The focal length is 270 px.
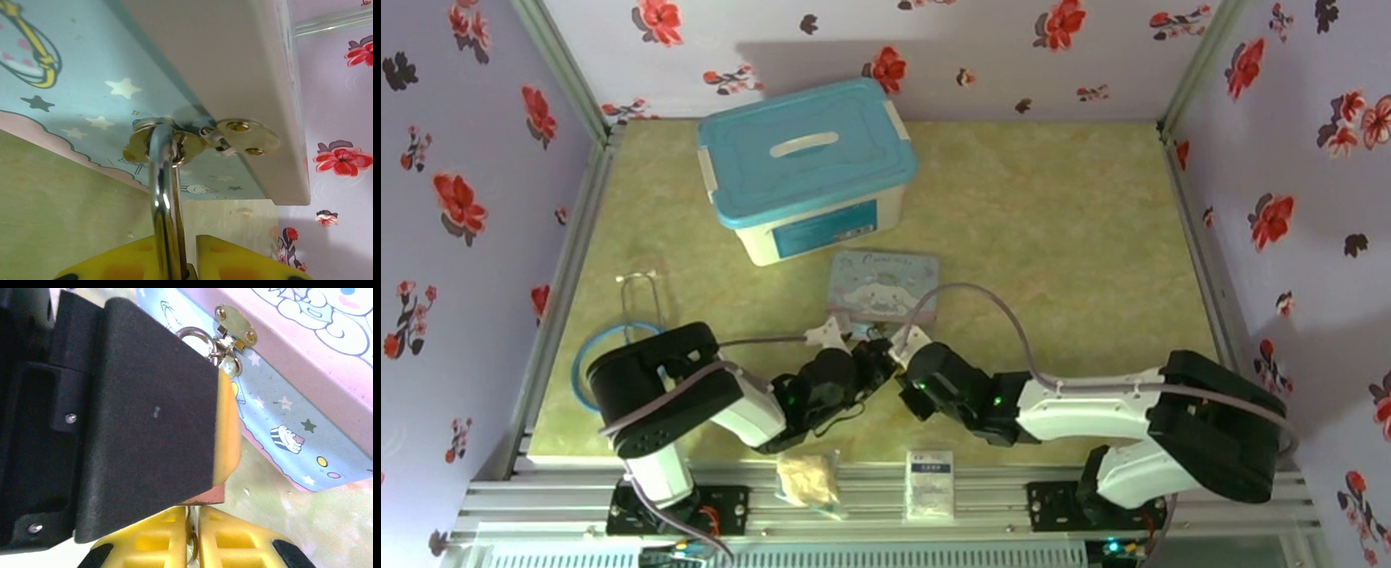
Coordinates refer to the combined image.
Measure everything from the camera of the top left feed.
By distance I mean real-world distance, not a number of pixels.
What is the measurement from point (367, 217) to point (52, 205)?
2.161 feet

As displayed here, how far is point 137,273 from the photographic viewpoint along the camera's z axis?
0.068 metres

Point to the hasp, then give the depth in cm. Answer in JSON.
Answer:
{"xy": [242, 135], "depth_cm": 6.9}

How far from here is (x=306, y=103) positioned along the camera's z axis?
2.276 feet

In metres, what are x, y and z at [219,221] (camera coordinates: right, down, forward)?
(0.030, 0.076, 0.246)

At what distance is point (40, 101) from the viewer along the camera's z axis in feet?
0.204

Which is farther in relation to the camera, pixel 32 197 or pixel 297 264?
pixel 297 264

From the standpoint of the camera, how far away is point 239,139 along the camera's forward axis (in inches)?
2.79

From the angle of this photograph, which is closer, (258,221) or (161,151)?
(161,151)

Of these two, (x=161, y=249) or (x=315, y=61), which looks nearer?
(x=161, y=249)

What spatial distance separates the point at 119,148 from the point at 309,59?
75.9 cm

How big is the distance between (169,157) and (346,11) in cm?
80.7

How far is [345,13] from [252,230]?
0.631 metres

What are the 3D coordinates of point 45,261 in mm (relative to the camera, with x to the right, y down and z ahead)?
(-49, 42, 89)

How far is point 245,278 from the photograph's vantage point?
0.229ft

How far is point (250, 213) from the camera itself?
13.92 inches

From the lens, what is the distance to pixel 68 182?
3.92 inches

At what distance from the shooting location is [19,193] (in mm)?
82
